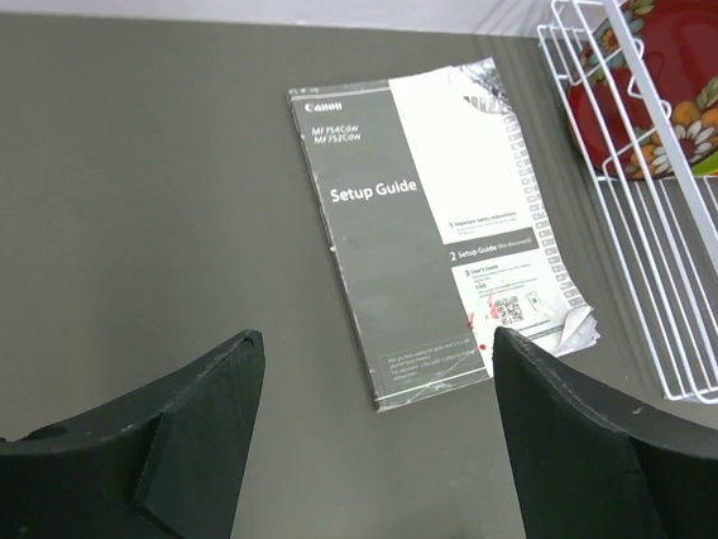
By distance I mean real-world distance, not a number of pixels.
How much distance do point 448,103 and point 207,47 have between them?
20.2 centimetres

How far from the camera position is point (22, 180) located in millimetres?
332

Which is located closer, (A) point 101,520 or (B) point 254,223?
(A) point 101,520

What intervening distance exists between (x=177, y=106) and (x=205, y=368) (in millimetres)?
321

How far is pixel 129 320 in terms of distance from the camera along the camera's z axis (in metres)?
0.317

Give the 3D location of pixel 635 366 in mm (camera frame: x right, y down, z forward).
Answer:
(228, 80, 396)

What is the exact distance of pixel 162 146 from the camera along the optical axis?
1.193 feet

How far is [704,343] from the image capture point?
411 millimetres

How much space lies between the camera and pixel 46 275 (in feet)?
1.032

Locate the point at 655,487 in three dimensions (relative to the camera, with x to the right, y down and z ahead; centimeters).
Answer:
(3.7, 2.7, 5.9)

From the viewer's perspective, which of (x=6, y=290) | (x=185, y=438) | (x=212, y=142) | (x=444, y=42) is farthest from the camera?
(x=444, y=42)

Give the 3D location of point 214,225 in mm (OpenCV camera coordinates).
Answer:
(-102, -31, 352)

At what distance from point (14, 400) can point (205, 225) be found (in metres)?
0.154

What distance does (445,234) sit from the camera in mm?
385

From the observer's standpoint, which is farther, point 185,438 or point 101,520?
point 185,438

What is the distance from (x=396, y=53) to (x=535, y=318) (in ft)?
0.870

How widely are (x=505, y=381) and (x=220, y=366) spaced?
0.243ft

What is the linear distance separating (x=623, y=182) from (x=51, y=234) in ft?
1.413

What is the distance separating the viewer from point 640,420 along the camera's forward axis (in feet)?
0.253

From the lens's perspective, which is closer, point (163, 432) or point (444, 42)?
point (163, 432)

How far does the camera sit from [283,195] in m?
0.373

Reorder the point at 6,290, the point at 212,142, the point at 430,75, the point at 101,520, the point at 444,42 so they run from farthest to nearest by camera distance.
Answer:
1. the point at 444,42
2. the point at 430,75
3. the point at 212,142
4. the point at 6,290
5. the point at 101,520

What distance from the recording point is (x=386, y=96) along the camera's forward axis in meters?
0.414
